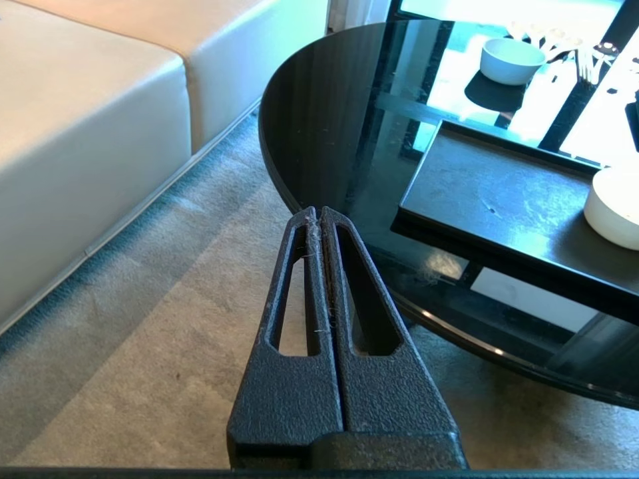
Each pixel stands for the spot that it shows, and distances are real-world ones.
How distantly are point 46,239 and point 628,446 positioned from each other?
44.88 inches

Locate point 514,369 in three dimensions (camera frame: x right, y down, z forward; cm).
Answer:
(18.9, 12.8, 44.1)

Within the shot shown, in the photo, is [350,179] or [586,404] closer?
[350,179]

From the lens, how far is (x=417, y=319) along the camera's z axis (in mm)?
466

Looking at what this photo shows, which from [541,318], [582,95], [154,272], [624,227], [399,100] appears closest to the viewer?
[541,318]

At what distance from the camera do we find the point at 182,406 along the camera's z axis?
0.797 m

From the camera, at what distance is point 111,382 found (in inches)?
31.85

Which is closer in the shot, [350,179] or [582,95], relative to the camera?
[350,179]

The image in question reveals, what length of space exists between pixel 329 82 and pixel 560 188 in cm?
42.0

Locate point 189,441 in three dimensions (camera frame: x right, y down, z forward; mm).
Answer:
(-233, 361, 753)

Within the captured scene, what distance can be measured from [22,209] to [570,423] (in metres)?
1.064

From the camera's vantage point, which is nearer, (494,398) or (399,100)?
(399,100)

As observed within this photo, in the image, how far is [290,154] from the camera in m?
0.634

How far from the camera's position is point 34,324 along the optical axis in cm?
87.4

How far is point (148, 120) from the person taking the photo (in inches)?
34.52

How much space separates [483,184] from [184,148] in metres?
0.727

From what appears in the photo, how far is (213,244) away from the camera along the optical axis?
3.626 ft

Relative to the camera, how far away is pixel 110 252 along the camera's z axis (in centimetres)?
104.7

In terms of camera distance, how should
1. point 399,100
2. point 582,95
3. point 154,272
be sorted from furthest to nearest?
1. point 154,272
2. point 582,95
3. point 399,100

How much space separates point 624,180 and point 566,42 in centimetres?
61.0

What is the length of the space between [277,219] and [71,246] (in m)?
0.537

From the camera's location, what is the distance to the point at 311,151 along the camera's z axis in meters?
0.647

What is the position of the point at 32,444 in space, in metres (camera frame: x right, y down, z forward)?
(-0.502, 0.359, 0.710)
